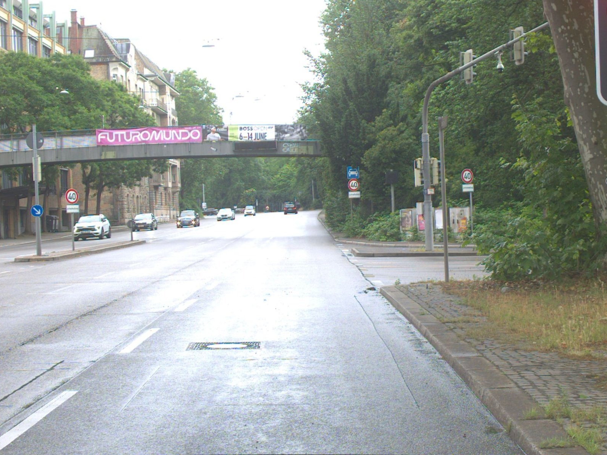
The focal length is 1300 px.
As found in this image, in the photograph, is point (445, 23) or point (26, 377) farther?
point (445, 23)

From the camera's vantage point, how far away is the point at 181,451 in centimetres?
832

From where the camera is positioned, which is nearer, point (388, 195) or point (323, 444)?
point (323, 444)

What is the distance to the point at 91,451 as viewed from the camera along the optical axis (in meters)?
8.35

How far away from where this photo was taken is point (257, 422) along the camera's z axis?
9367mm

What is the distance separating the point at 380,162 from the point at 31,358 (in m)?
47.7

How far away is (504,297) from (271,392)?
9084 mm

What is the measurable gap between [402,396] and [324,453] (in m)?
2.44

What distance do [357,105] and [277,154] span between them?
1440 centimetres

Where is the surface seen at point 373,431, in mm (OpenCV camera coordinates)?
(488, 1409, 9056)

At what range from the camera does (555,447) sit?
7647mm

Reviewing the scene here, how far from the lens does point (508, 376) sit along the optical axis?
10882 mm

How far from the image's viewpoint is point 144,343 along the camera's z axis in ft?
49.6

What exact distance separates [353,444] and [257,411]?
1597 millimetres

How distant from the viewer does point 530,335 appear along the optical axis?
1383cm

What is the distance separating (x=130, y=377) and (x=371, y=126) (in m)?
51.0

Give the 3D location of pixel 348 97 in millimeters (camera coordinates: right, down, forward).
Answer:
(2255, -6480, 65293)

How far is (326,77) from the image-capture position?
72530 mm

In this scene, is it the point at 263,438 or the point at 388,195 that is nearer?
the point at 263,438

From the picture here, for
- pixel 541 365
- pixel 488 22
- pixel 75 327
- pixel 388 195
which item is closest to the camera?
pixel 541 365

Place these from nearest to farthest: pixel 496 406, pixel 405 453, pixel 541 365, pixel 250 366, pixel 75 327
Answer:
pixel 405 453 < pixel 496 406 < pixel 541 365 < pixel 250 366 < pixel 75 327

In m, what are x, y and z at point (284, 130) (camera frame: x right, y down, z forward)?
(-1.09, -5.57, 74.74)

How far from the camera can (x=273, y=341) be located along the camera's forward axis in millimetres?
15013
